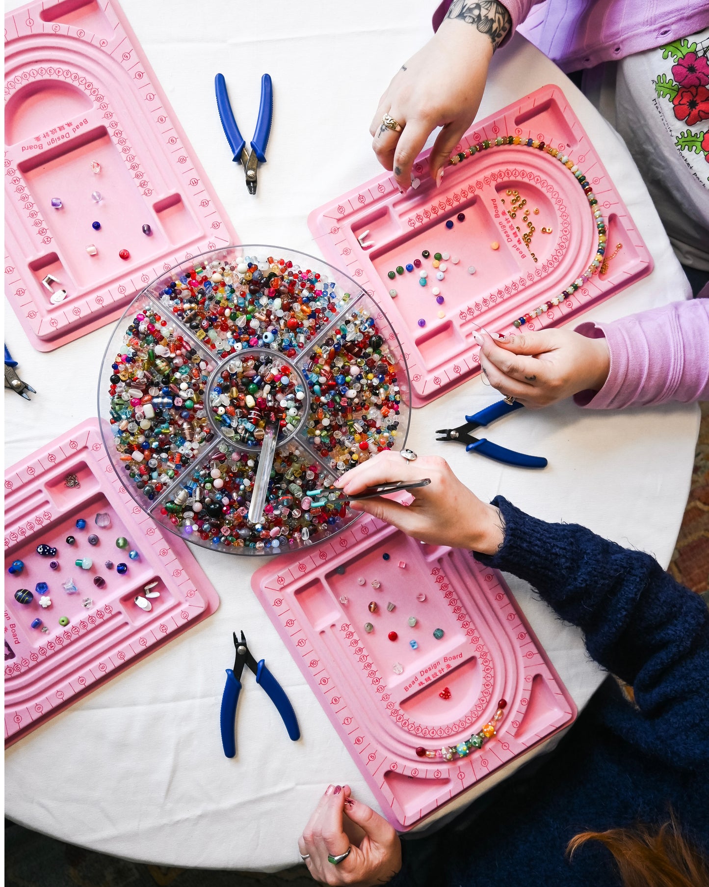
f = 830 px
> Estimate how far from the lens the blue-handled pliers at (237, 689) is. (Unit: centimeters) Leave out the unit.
88
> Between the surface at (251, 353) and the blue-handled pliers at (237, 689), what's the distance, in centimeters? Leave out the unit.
36
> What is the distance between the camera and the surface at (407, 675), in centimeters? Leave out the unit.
90
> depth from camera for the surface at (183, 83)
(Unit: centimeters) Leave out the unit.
89
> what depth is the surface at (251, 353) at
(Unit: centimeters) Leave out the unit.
85
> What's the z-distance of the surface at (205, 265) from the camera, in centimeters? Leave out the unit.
87
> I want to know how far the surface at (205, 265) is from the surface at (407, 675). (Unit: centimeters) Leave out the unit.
49
